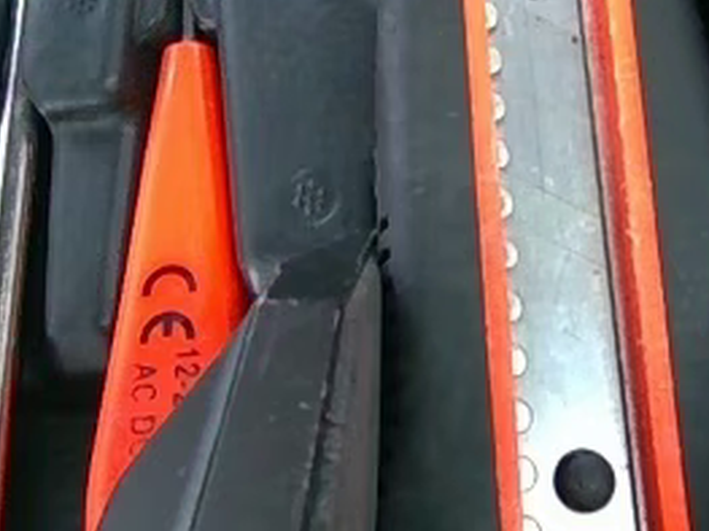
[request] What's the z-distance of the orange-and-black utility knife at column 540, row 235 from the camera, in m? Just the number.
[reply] 0.092
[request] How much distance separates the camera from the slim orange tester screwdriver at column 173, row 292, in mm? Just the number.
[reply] 106
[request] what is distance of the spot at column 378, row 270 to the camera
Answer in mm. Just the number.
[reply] 90
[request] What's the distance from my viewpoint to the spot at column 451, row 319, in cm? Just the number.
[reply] 8.8
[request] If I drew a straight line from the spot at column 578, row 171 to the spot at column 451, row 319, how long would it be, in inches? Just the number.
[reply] 0.7
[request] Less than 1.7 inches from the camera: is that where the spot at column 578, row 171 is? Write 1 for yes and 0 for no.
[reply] 0
